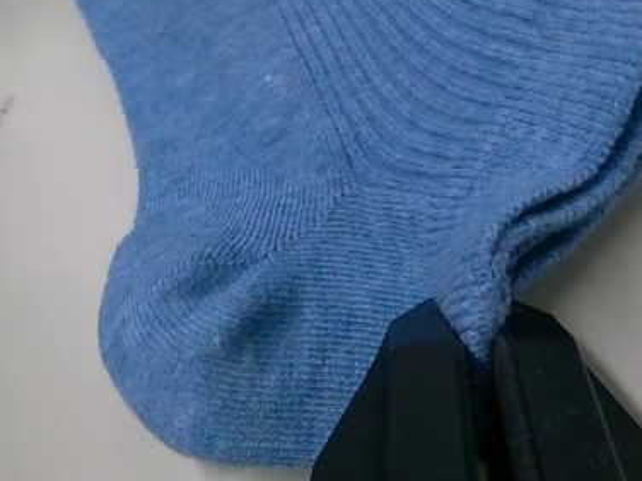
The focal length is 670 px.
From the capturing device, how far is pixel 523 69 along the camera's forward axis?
3.87 inches

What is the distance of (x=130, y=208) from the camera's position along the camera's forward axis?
0.456 feet

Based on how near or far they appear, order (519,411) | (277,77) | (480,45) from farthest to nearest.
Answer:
(277,77) > (480,45) > (519,411)

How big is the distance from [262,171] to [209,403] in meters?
0.044

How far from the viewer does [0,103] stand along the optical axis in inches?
7.01

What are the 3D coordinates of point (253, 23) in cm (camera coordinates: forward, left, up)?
(14.3, 1.4, 4.6)

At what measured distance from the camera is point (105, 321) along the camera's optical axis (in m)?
0.119

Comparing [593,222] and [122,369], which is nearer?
[593,222]

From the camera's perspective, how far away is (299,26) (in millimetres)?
137

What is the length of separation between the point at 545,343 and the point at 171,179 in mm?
82

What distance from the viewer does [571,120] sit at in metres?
0.088

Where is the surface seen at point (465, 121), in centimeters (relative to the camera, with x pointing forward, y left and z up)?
(10.5, -2.3, 1.9)

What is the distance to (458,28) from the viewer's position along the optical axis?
112 mm

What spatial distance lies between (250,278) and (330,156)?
27 millimetres

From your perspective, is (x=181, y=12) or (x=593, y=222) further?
(x=181, y=12)

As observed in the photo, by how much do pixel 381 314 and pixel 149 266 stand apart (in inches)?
1.67

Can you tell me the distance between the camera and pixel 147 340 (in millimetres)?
109

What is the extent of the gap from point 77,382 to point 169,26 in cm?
8.0

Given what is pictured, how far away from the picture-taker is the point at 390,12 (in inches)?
4.93

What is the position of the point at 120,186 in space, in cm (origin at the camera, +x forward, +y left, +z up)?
(14.4, 4.1, 1.1)

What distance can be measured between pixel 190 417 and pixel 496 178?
0.056 meters

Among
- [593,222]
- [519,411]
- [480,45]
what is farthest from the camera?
[480,45]

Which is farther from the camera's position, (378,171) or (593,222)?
(378,171)
